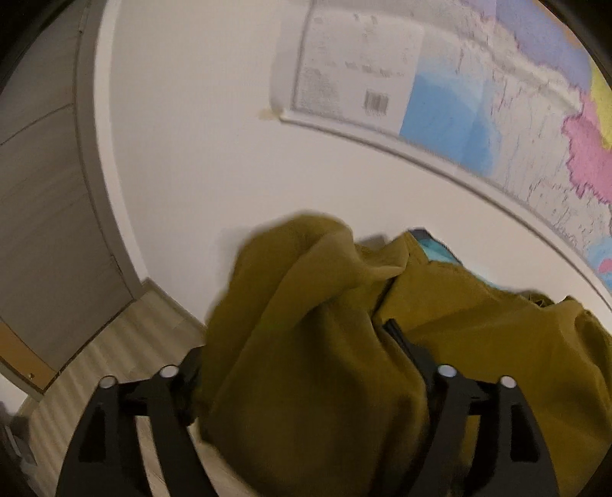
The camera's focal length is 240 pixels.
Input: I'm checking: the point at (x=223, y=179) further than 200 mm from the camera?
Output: yes
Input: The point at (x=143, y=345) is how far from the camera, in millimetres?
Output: 741 mm
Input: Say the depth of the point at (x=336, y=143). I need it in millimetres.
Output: 236 mm
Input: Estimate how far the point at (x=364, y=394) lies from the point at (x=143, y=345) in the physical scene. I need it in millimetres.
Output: 1000 mm
